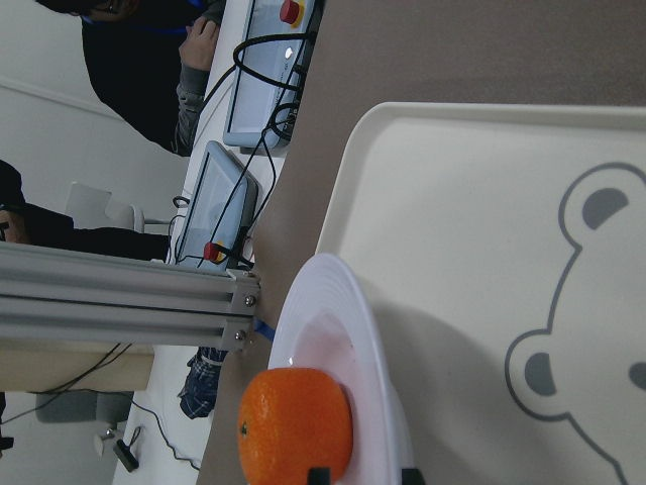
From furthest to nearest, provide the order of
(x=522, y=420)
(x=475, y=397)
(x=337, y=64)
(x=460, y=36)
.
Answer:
(x=337, y=64)
(x=460, y=36)
(x=475, y=397)
(x=522, y=420)

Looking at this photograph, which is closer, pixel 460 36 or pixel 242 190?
pixel 460 36

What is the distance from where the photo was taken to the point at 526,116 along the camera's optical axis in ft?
0.678

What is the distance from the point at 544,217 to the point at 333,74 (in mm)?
223

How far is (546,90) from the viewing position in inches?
8.20

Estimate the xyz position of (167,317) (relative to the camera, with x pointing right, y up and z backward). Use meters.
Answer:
(-0.127, -0.062, -0.378)

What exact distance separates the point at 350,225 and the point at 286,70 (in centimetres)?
33.1

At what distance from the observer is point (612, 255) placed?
0.173 metres

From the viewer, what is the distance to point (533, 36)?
0.218 meters

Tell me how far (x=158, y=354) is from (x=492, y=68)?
96.0cm

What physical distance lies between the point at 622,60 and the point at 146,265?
333 millimetres

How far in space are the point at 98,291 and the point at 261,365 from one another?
0.455 feet

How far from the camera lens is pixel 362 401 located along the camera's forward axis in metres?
0.203

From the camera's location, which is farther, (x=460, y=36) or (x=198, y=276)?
(x=198, y=276)

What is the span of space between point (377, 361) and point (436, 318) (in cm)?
9.6

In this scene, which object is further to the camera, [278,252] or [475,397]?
[278,252]

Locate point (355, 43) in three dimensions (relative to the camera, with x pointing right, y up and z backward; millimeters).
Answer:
(23, 146, -345)

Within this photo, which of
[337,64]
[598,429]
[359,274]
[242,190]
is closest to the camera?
[598,429]

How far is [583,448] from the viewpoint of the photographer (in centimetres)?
17.1

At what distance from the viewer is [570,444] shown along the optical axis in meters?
0.175

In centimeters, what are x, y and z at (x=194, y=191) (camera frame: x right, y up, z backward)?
(-23.7, 9.0, -85.1)

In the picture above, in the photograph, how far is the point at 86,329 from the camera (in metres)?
0.347

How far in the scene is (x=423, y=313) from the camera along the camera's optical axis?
0.247 meters
